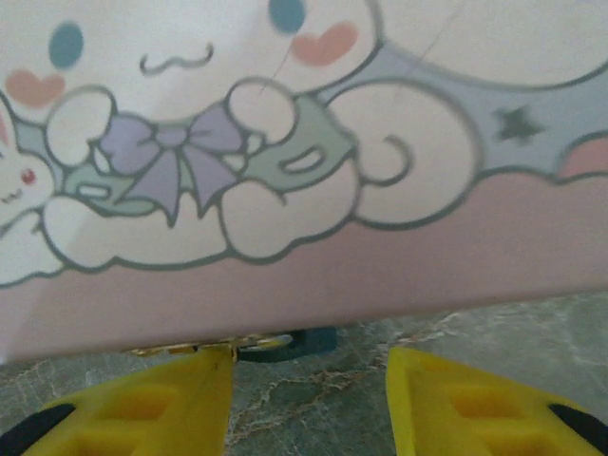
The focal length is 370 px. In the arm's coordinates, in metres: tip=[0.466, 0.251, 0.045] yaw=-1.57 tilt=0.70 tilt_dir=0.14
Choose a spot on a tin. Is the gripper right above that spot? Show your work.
Tin: at (304, 142)
Going straight down, the gripper lands at: (316, 356)
Offset right in the image ≈ 0.005 m (measured in the arm's xy plane; from this camera angle, the point appears left of the landing spot)
Offset up in the image ≈ 0.035 m
Image right, in the arm's axes = (cos(yaw), sin(yaw)) = (cos(-1.57), sin(-1.57)) = (0.001, -1.000)
Image up, in the arm's axes = (-sin(yaw), cos(yaw)) = (1.000, 0.001)
Move = offset right * image right + offset up * image up = 0.005 * (0.001, -1.000) + 0.035 * (1.000, 0.001) = (0.035, -0.005) m
Target = tip + move = (0.466, 0.251) + (0.035, -0.005) = (0.501, 0.246) m
Length of the move = sqrt(0.035^2 + (-0.005)^2) = 0.035 m
Lined up (within 0.02 m)? 0.035 >= 0.02, so no
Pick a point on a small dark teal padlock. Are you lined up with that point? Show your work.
Small dark teal padlock: at (303, 343)
Going straight down, the gripper lands at: (316, 356)
Offset right in the image ≈ -0.004 m
Offset up in the image ≈ 0.004 m
Image right, in the arm's axes = (cos(yaw), sin(yaw)) = (cos(-1.57), sin(-1.57)) = (0.001, -1.000)
Image up, in the arm's axes = (-sin(yaw), cos(yaw)) = (1.000, 0.001)
Move = offset right * image right + offset up * image up = -0.004 * (0.001, -1.000) + 0.004 * (1.000, 0.001) = (0.004, 0.004) m
Target = tip + move = (0.466, 0.251) + (0.004, 0.004) = (0.470, 0.255) m
Length of the move = sqrt(0.004^2 + 0.004^2) = 0.006 m
Lined up (within 0.02 m)? 0.006 < 0.02, so yes
